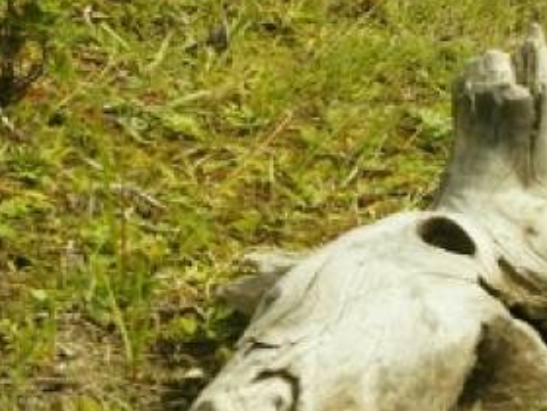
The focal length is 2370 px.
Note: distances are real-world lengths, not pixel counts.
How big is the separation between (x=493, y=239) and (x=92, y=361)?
886 millimetres

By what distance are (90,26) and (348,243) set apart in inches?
63.3

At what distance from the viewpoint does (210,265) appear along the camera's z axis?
5423 mm

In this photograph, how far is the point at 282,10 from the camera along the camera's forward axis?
6409 mm

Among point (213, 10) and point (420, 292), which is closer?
point (420, 292)

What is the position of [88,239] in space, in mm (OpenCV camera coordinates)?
(-418, 78, 5432)

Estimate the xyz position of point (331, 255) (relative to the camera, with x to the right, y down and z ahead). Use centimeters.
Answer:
(12, 10, 485)

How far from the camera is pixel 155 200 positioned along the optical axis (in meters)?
5.63

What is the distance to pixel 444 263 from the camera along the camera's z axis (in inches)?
190

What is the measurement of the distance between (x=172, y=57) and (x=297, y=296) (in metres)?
1.57

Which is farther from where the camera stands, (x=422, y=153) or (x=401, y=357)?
(x=422, y=153)

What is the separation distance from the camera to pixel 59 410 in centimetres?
487

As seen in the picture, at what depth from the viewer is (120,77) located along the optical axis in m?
6.12

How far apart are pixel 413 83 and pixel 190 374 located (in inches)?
59.3

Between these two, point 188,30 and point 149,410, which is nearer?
point 149,410

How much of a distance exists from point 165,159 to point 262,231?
38 centimetres

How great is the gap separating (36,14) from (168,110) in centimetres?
45

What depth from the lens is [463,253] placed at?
4926 millimetres

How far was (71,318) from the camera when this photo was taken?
5.18 metres

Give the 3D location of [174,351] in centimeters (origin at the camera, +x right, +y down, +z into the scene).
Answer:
(-21, 31, 510)

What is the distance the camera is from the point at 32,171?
5.66 meters
